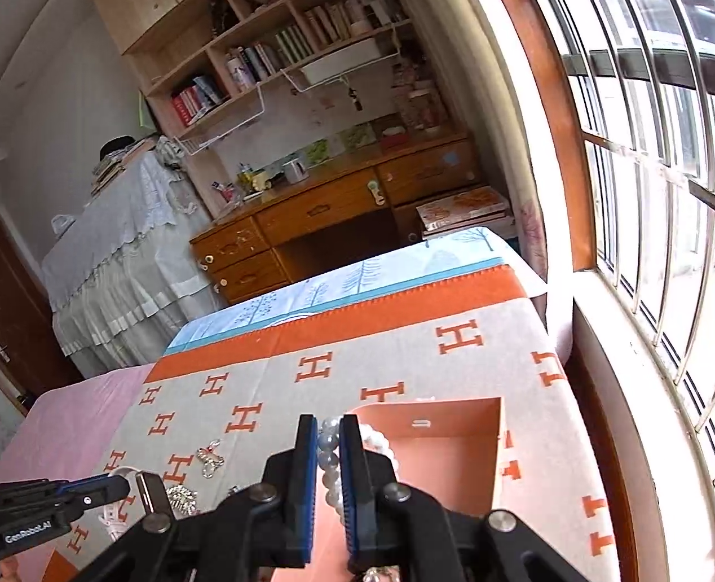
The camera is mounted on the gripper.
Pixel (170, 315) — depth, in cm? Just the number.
147
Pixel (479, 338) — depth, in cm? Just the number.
34
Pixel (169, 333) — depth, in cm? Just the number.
152
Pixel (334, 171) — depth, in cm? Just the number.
124
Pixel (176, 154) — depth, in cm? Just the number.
134
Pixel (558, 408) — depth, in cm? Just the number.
24
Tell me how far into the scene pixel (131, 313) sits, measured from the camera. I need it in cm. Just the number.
149
